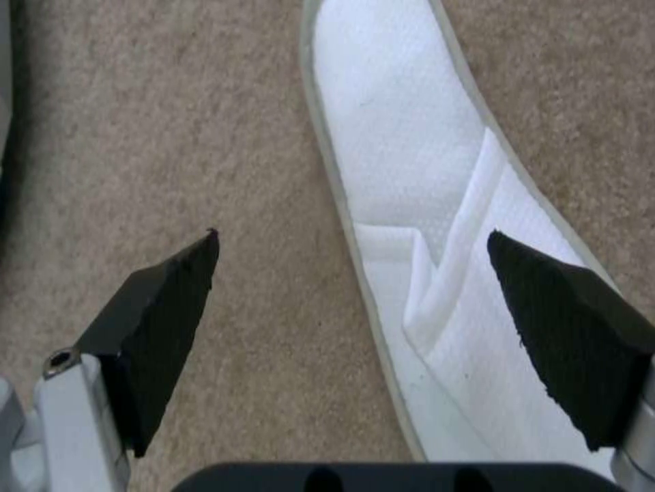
viewer distance to the spot at pixel x=164, y=46 ... 24.3cm
the spot at pixel x=585, y=184 camera distance ... 15.9cm
Euclidean the spot at pixel x=240, y=342–the spot at pixel x=181, y=417 ... 6.1cm
